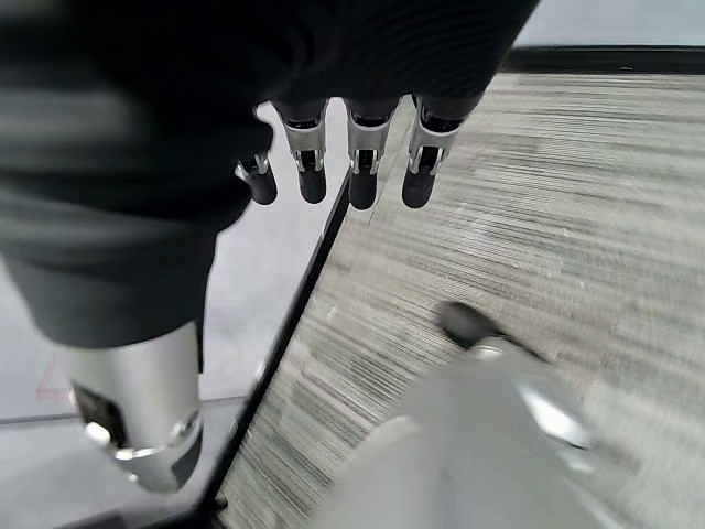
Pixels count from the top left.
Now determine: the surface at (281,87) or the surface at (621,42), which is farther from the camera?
The surface at (621,42)

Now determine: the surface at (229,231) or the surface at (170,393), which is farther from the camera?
The surface at (229,231)

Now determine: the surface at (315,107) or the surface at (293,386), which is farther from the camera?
The surface at (293,386)

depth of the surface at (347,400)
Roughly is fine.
705 millimeters

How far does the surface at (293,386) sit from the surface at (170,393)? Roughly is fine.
738 millimeters

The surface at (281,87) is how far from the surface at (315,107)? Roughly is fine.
54 millimeters

